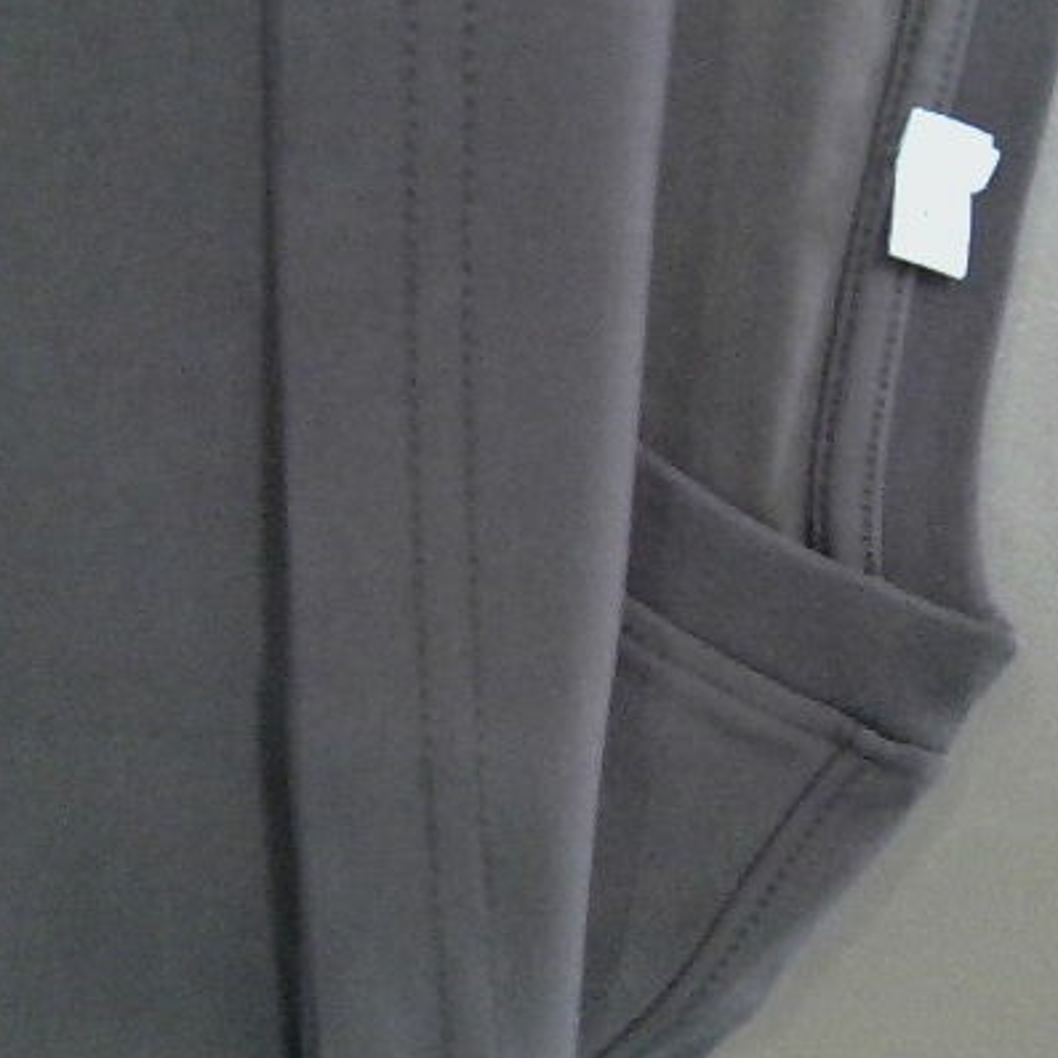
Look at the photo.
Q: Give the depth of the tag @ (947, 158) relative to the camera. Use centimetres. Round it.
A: roughly 16 centimetres
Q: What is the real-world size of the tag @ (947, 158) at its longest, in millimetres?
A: roughly 19 millimetres
